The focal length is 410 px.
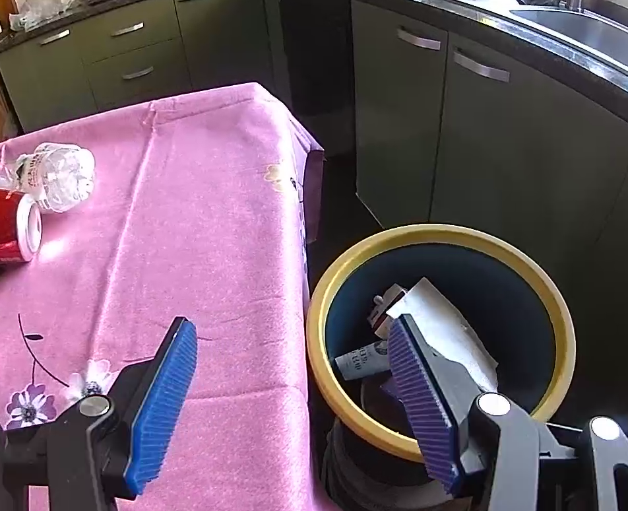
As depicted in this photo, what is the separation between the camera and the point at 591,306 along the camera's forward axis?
20.51 inches

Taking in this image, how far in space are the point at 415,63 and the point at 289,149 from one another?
0.497m

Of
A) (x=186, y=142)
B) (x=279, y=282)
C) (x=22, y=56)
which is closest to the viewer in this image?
(x=279, y=282)

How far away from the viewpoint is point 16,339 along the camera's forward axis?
262 mm

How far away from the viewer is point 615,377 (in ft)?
1.596

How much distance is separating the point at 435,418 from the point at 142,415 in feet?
0.206

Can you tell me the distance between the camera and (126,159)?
1.435ft

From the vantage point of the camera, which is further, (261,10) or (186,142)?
(261,10)

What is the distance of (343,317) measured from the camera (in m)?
0.384

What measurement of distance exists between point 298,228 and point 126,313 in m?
0.160

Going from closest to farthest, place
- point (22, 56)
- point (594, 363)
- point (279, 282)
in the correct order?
point (279, 282) < point (594, 363) < point (22, 56)

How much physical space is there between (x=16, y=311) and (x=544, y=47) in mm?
694

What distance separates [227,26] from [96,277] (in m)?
1.651

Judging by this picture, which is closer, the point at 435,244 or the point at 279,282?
the point at 279,282

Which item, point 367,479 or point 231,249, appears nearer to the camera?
point 231,249

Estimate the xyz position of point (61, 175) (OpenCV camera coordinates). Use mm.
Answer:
(-238, -73, 326)

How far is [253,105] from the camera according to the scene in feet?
1.566

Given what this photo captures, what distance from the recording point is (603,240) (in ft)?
1.533

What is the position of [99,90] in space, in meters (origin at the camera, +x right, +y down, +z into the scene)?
(-0.959, -0.736, 1.537)

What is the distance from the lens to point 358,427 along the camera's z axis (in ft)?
0.848

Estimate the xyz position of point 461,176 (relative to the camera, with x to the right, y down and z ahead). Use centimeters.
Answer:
(29.5, -15.3, 76.3)

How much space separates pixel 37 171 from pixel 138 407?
0.359 m

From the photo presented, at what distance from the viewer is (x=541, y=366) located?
12.15 inches
